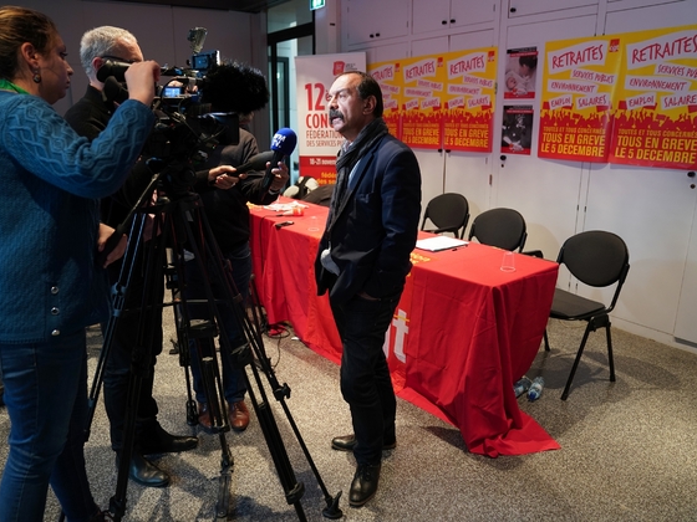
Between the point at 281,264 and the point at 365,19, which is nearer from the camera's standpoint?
the point at 281,264

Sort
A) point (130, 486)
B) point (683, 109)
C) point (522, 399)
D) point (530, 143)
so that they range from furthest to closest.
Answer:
point (530, 143)
point (683, 109)
point (522, 399)
point (130, 486)

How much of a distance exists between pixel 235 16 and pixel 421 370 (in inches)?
223

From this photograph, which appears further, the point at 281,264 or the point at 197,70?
the point at 281,264

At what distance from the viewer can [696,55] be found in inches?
122

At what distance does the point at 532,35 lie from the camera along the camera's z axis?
3941 mm

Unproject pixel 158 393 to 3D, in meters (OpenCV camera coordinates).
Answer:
(-1.01, 0.71, 2.72)

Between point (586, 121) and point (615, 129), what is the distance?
21cm

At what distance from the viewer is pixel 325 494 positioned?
5.95 ft

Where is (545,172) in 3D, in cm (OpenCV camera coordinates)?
(153, -69, 403)

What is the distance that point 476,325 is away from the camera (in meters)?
2.20

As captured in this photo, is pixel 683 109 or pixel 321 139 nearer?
pixel 683 109

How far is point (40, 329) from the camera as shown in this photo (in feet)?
3.76

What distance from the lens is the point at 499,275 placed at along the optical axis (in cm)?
231

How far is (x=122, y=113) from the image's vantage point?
1060 mm

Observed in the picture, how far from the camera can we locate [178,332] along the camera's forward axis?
1.64 metres

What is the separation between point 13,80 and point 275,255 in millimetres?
2396

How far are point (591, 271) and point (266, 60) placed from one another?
526cm

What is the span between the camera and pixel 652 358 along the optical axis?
3.25 m

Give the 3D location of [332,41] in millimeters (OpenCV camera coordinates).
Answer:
(-175, -2450, 5748)

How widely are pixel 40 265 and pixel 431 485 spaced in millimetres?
1613

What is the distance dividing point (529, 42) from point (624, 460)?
3067 mm

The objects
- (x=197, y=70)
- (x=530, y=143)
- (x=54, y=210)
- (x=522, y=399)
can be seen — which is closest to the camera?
(x=54, y=210)
